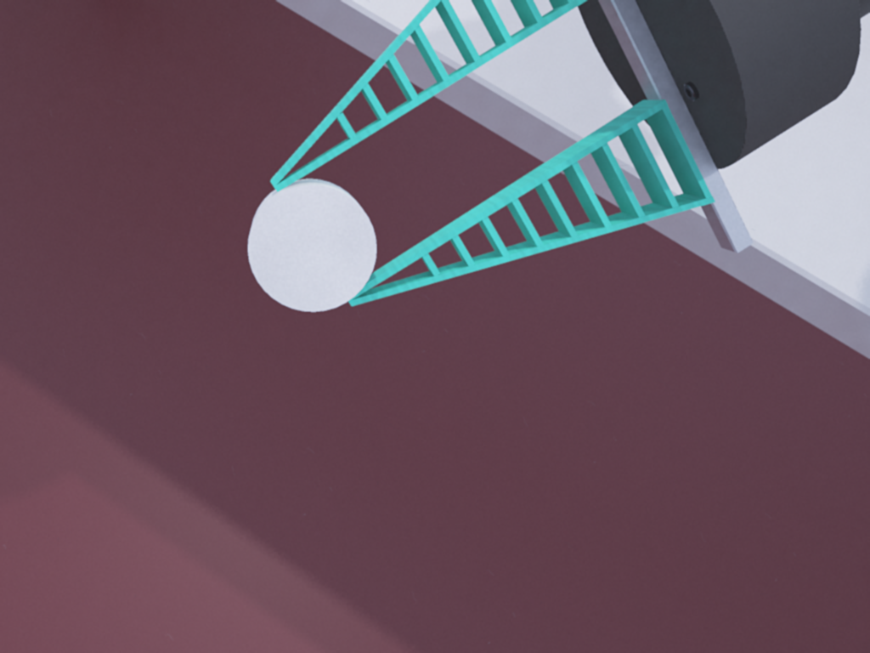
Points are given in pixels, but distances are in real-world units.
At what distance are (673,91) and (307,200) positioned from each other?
0.101 meters

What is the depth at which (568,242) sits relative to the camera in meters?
0.243

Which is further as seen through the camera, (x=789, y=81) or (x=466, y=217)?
(x=466, y=217)

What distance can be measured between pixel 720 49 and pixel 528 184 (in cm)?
5.7

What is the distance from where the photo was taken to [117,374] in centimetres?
98.7

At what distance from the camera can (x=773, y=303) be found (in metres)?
1.135

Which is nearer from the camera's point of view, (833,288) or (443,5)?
(443,5)

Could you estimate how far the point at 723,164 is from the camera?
0.795 ft

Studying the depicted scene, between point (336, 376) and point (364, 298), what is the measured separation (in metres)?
0.787

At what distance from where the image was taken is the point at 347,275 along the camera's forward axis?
0.759 feet

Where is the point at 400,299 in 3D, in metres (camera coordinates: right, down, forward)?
(-0.041, -0.032, 1.070)

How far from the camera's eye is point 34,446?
943 mm

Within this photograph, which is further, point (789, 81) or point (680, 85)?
point (680, 85)

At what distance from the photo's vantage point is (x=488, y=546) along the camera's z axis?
0.960 metres

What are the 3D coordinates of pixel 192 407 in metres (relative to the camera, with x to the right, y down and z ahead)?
(-0.265, 0.089, 0.982)

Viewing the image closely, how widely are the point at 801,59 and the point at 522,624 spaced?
0.810 meters

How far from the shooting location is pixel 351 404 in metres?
1.007
